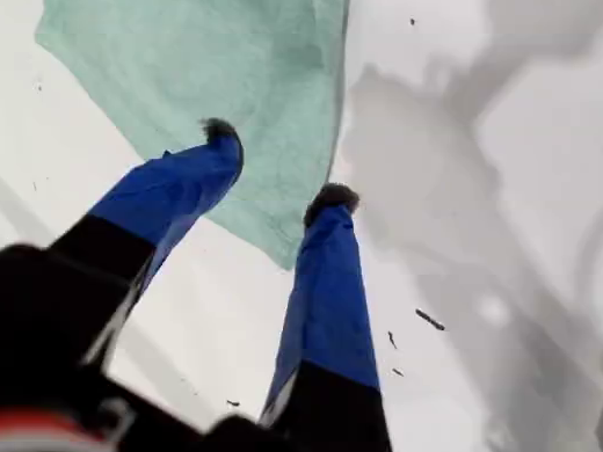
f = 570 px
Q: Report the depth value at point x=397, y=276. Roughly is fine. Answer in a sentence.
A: The distance from the camera to point x=397, y=276 is 28 centimeters.
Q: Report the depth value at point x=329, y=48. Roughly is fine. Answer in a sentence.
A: The distance from the camera to point x=329, y=48 is 27 centimeters.
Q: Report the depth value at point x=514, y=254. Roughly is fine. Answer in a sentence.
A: The distance from the camera to point x=514, y=254 is 24 centimeters.
